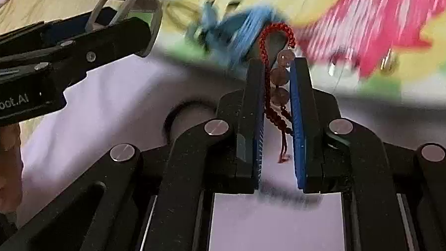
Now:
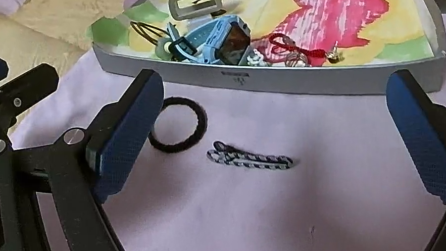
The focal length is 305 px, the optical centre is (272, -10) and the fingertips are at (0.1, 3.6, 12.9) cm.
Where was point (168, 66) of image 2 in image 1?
[195, 60]
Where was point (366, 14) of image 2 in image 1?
[433, 3]
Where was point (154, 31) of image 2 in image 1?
[186, 13]
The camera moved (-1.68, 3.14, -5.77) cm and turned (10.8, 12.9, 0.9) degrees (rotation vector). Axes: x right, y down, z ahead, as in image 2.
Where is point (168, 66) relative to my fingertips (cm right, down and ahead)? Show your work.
Match in image 1: (195, 60)
Lens distortion: small
Corrected for the turn = (195, 60) rotated by (-10.8, -12.9, -0.9) degrees = (109, 136)
Shift in y = 136 - 66 = 70 px
Pixels from centre = 136 - (-10) = 146 px
Depth = (focal length * move down - pixels from centre * move ahead) / shift = (305 * 3.14 - 146 * (-5.77)) / 70 = (957.7 - (-842.42)) / 70 = 1800.12 / 70 = 25.7 cm
Right of the camera ≈ -9.4 cm
Down from the camera ≈ 6.9 cm
From the fingertips = (right, down, depth) - fingertips = (-9.4, 6.9, 25.7) - (0.1, 3.6, 12.9) = (-9.5, 3.3, 12.8) cm
Between the fingers? no
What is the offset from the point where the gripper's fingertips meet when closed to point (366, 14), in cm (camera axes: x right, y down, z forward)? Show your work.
Match in image 1: (433, 3)
Lens distortion: noticeable, but triangulation still works here
Corrected for the turn = (433, 3) rotated by (-10.8, -12.9, -0.9) degrees = (356, 56)
Shift in y = 56 - 14 = 42 px
Pixels from centre = 56 - (-10) = 66 px
Depth = (focal length * move down - pixels from centre * move ahead) / shift = (305 * 3.14 - 66 * (-5.77)) / 42 = (957.7 - (-380.82)) / 42 = 1338.52 / 42 = 31.9 cm
Right of the camera ≈ 10.2 cm
Down from the camera ≈ 2.6 cm
From the fingertips = (right, down, depth) - fingertips = (10.2, 2.6, 31.9) - (0.1, 3.6, 12.9) = (10.1, -1.0, 19.0) cm
Between the fingers? no
